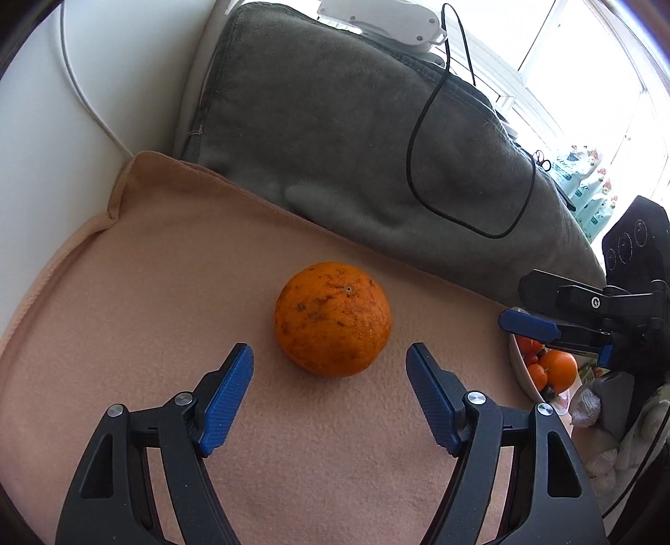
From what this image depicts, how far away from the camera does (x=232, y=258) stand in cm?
18.7

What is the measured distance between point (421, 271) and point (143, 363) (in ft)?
0.903

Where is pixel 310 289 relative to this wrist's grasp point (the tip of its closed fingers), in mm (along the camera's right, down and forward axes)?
(-11, -29, 11)

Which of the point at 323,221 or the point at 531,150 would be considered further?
the point at 531,150

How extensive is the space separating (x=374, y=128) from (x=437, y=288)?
187 millimetres

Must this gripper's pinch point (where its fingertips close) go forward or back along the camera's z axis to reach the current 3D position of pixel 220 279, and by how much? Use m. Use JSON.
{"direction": "forward", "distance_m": 0.039}

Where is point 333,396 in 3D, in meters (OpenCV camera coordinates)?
(0.002, 0.074, 0.148)

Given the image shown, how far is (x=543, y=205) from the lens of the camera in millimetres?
214

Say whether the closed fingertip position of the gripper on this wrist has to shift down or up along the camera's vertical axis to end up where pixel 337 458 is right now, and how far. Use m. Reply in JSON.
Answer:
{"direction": "down", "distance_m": 0.068}

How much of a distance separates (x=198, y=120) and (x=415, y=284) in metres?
0.278

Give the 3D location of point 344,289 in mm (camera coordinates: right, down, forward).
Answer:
(8, 7, 143)

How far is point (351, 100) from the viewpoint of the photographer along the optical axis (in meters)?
0.177

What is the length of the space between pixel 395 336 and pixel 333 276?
0.308ft

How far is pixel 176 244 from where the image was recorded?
6.66 inches

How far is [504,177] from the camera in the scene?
19.9cm

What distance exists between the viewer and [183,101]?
0.566 feet

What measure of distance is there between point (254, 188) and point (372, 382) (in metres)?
0.198

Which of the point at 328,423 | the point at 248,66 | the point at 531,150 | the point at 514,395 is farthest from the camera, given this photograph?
the point at 531,150

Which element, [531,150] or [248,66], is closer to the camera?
[248,66]

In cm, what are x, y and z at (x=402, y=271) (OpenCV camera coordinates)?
(7.8, -0.8, 27.2)

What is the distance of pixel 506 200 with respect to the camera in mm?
216

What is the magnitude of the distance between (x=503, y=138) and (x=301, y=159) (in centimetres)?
19.8

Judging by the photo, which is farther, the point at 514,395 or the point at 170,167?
the point at 514,395

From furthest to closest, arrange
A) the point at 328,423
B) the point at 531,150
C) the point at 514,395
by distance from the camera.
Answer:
the point at 531,150, the point at 514,395, the point at 328,423

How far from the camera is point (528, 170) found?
197 mm

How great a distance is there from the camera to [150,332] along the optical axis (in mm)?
120

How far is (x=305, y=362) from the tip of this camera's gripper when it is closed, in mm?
19
